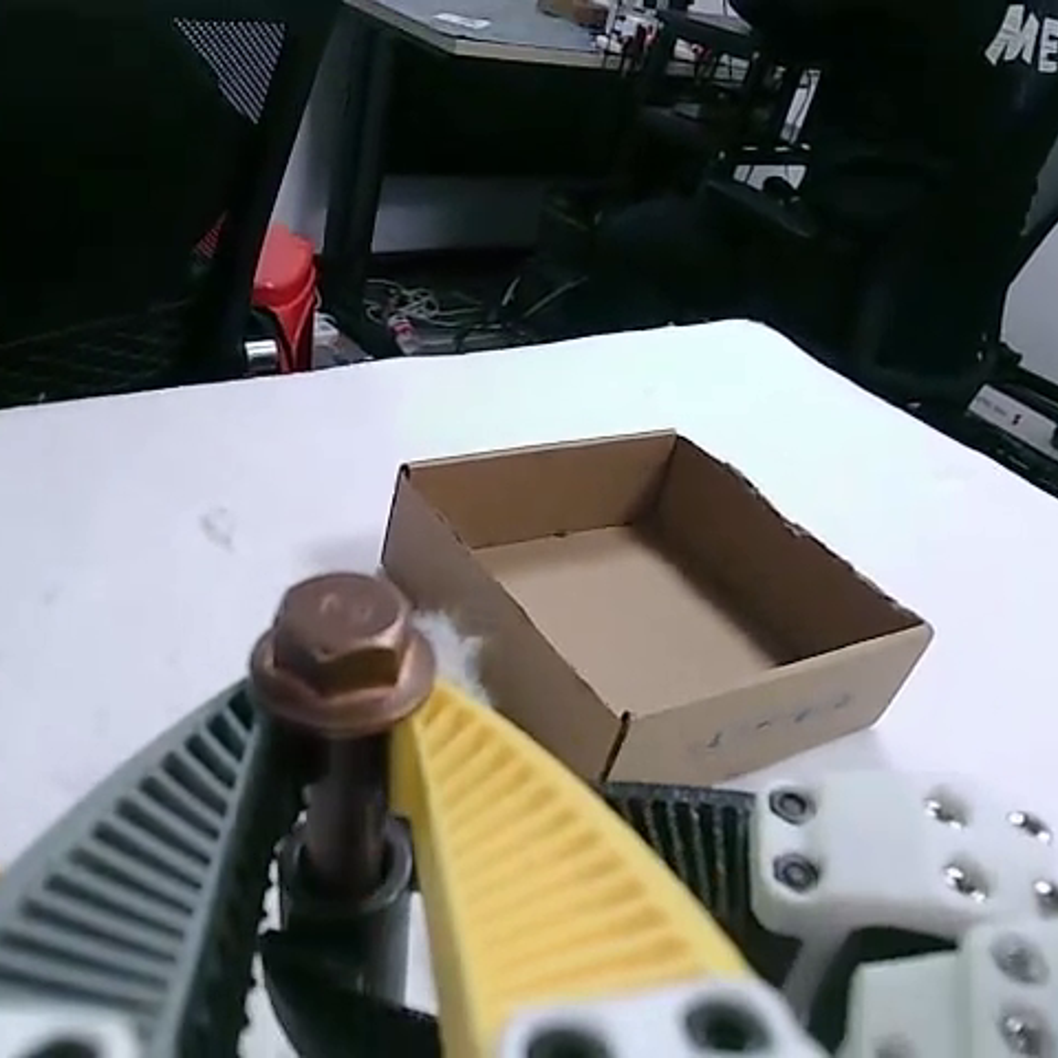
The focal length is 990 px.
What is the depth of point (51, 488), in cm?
49.1
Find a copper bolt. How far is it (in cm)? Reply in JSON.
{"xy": [340, 642], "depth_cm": 11.4}
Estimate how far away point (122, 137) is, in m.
0.697
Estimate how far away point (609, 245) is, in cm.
217.8
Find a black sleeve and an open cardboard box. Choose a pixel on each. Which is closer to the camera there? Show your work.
Black sleeve: at (344, 915), depth ≈ 13.5 cm
Open cardboard box: at (748, 684), depth ≈ 34.4 cm
Compare the depths: 13.5 < 34.4
Closer to the camera: black sleeve
